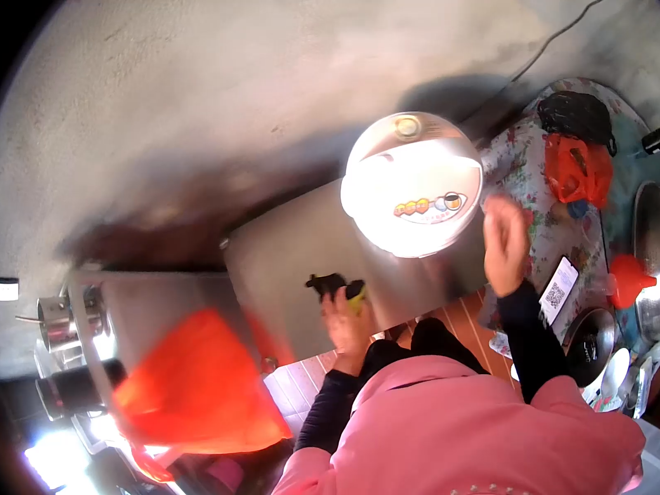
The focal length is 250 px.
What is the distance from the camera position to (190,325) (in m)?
0.439

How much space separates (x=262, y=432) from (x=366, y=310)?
33.0 centimetres

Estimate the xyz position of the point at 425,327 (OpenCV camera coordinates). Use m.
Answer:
(0.353, 0.304, 0.873)

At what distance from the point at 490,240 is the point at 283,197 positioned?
0.420 metres

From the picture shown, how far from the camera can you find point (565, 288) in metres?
0.386

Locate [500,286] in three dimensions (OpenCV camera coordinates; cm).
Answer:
(20.8, 4.8, 25.7)

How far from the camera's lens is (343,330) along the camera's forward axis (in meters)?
0.422

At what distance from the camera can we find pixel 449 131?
30.1cm

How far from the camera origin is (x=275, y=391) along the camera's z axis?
48.96 inches

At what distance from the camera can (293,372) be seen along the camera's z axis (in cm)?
127.9

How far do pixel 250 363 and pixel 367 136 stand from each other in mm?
478

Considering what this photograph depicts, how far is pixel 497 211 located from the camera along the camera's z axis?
231 millimetres

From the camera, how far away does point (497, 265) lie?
24.7 cm

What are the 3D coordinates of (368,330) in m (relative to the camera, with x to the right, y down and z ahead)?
(0.066, 0.145, 0.425)

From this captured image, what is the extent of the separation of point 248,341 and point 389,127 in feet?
1.614

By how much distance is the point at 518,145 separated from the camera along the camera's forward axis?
0.496m
